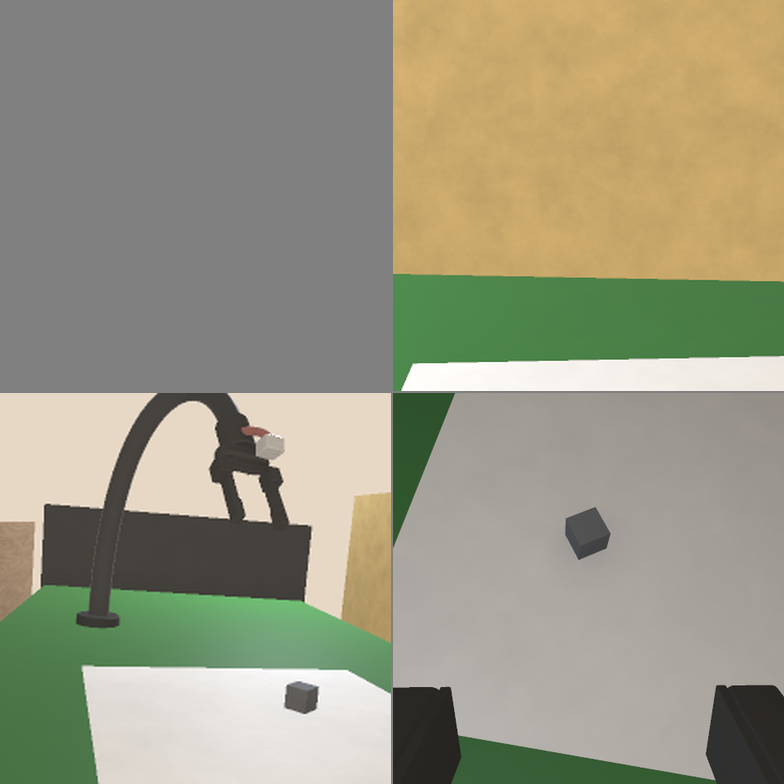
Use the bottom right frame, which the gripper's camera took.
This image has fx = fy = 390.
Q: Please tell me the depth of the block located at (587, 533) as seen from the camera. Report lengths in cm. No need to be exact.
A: 34 cm.
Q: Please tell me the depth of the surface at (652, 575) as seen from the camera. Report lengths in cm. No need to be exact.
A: 37 cm.
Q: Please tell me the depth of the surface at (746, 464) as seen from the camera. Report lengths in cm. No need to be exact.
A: 42 cm.
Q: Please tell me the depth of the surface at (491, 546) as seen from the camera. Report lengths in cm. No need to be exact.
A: 36 cm.
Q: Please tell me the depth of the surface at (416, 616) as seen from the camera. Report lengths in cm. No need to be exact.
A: 34 cm.
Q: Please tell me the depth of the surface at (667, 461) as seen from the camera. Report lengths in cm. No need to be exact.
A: 42 cm.
